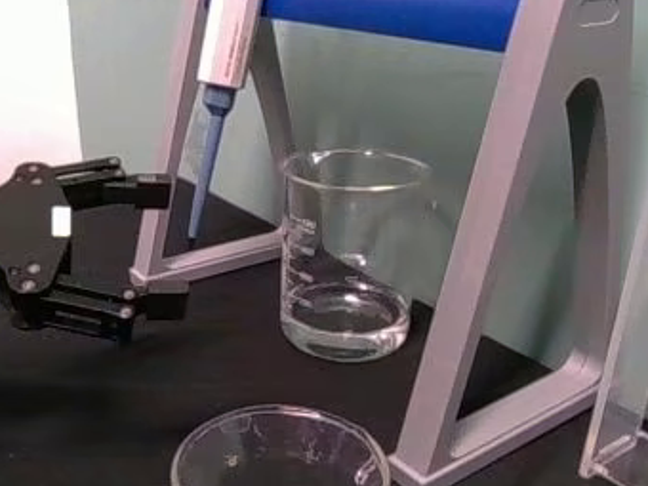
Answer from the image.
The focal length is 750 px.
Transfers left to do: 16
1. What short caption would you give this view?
Lab glassware beside a pipette stand
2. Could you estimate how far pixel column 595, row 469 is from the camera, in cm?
38.7 cm
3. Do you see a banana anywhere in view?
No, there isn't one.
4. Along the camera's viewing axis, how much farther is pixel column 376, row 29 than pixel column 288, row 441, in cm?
23.8 cm
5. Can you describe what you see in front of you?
A glass beaker with some clear liquid stands on a black surface by a grey stand holding a pipette, with another clear glass container in front and a black gripper at the left.
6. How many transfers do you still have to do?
16 transfers
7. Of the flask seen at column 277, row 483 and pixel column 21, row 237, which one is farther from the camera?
Pixel column 21, row 237
